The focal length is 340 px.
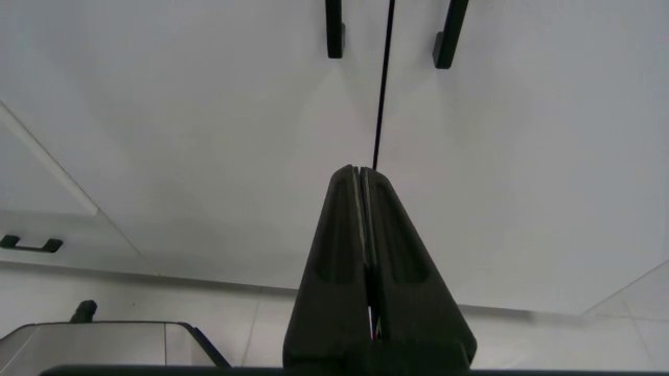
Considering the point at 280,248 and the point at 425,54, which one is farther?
the point at 280,248

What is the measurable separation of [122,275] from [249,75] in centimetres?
70.4

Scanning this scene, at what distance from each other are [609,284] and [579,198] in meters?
0.256

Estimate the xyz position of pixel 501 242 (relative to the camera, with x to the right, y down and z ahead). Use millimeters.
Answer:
(238, 79, 484)

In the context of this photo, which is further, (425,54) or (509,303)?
(509,303)

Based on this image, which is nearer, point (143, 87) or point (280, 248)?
point (143, 87)

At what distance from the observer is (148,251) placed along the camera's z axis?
0.604 metres

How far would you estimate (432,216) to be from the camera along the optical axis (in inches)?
17.62

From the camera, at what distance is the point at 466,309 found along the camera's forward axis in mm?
722

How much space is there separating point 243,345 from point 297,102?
22.12 inches

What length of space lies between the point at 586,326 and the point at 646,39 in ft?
2.176

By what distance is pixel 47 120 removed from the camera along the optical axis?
14.06 inches

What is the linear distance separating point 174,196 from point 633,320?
90.7 centimetres

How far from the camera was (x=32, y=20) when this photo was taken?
0.268 metres

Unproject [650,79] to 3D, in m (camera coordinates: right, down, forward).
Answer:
(0.253, -0.086, 0.271)

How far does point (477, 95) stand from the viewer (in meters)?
0.295

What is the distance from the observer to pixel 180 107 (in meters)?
0.328

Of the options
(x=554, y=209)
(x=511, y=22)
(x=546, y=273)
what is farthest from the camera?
(x=546, y=273)

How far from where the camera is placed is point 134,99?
32.6 cm

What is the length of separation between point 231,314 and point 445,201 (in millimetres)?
531

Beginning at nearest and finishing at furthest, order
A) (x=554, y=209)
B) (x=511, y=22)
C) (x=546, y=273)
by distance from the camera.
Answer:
(x=511, y=22), (x=554, y=209), (x=546, y=273)

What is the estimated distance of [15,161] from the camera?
16.51 inches

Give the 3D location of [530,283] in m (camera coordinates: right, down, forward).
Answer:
(0.337, 0.164, 0.582)
